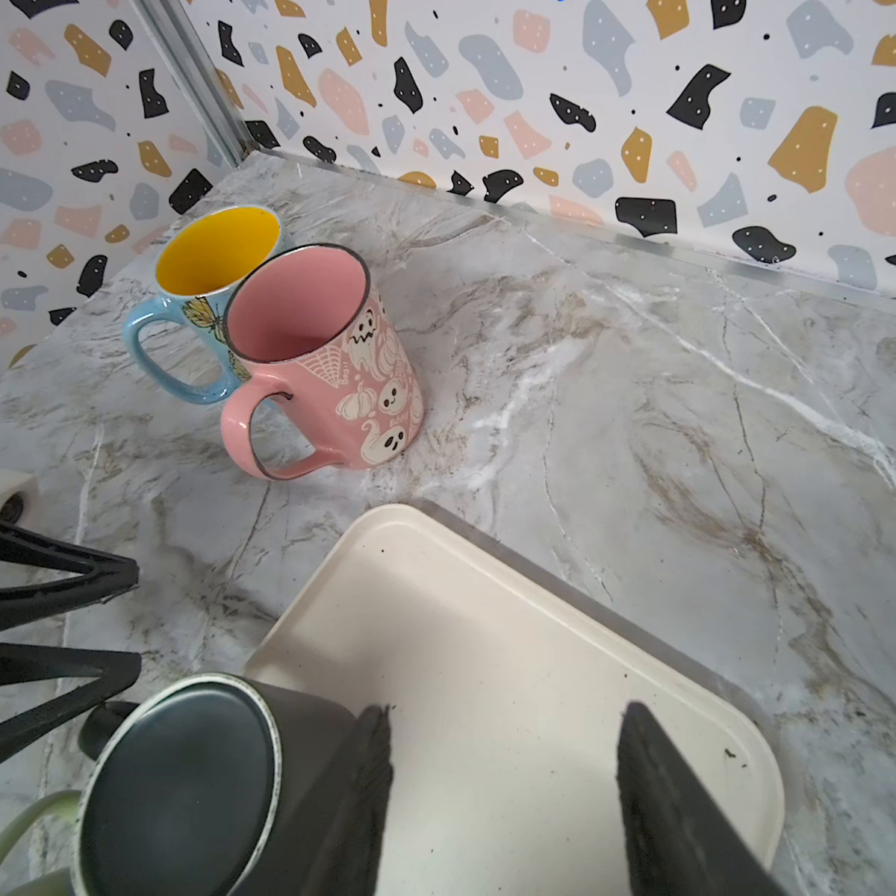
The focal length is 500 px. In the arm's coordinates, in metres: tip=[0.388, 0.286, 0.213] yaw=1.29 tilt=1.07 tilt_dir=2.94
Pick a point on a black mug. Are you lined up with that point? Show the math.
Black mug: at (178, 782)
Going straight down, the gripper lands at: (560, 779)
Gap right in the picture: about -0.138 m
Gap up in the picture: about -0.002 m
Picture right, in the arm's axes = (cos(yaw), sin(yaw)) = (cos(1.29), sin(1.29)) = (0.277, 0.961)
Picture up, in the arm's axes = (-sin(yaw), cos(yaw)) = (-0.961, 0.277)
Move = gap right * picture right + gap up * picture up = -0.138 * (0.277, 0.961) + (-0.002) * (-0.961, 0.277) = (-0.036, -0.133) m
New position = tip + move = (0.388, 0.286) + (-0.036, -0.133) = (0.352, 0.153) m
Length of the move = sqrt((-0.036)^2 + (-0.133)^2) = 0.138 m
Lined up (within 0.02 m)? 0.138 >= 0.02, so no
